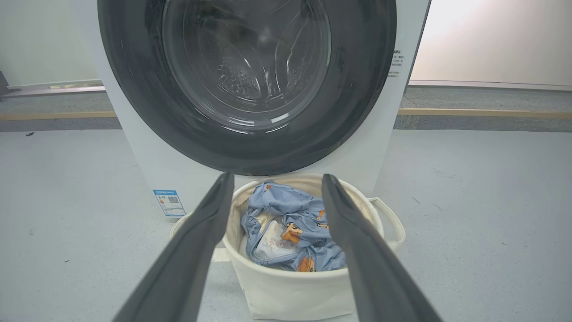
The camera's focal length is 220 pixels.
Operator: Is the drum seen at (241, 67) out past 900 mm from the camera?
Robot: no
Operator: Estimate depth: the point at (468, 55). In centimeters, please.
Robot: It's 127.4 cm away.
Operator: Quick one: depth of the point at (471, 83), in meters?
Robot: Around 1.358 m.
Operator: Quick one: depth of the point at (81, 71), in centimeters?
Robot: It's roughly 127.1 cm from the lens.
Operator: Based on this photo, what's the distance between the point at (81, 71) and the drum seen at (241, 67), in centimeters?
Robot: They're about 145.3 cm apart.
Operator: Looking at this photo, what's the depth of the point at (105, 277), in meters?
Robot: The depth is 0.534 m.
